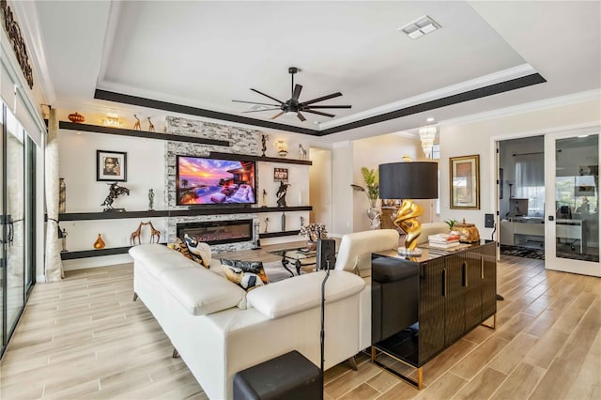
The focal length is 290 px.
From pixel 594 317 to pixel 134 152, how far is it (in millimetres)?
6938

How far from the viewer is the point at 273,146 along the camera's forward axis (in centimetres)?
740

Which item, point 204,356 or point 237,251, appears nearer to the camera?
point 204,356

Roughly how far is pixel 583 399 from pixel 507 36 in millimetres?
3006

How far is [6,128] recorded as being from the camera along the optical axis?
2.61 metres

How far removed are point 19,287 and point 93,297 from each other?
0.71 m

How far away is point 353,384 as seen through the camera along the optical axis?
6.57 feet

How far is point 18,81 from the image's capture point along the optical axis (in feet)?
7.91

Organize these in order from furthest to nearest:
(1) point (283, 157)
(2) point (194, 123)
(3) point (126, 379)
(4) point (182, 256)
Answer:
(1) point (283, 157)
(2) point (194, 123)
(4) point (182, 256)
(3) point (126, 379)

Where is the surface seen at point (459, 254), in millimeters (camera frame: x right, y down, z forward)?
(1293, 446, 2375)

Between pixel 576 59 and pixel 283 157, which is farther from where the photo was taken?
pixel 283 157

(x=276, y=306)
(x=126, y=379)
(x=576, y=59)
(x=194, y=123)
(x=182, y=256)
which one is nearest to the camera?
(x=276, y=306)

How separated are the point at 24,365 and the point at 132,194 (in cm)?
363

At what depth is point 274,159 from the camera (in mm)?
7125

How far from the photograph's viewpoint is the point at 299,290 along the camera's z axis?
1809mm

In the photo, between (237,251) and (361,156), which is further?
(361,156)

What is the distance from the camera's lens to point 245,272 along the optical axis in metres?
2.21

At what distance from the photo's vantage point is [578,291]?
390 centimetres

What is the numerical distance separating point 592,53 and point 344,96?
3.23 metres

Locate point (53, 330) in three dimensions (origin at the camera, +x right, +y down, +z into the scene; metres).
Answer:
(-2.33, 1.23, 2.77)

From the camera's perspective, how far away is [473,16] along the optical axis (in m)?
2.89

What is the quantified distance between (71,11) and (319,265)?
289 cm

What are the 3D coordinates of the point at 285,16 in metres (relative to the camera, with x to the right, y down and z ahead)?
(-0.15, -1.83, 2.92)
